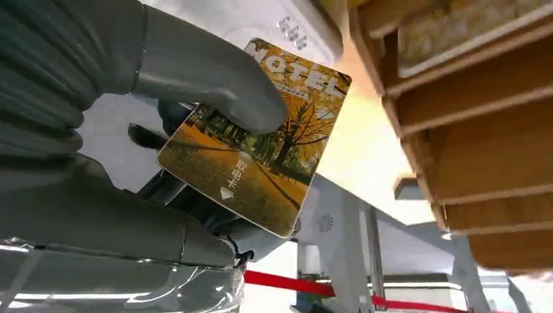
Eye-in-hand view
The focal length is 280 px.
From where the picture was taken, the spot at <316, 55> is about 16 cm away.
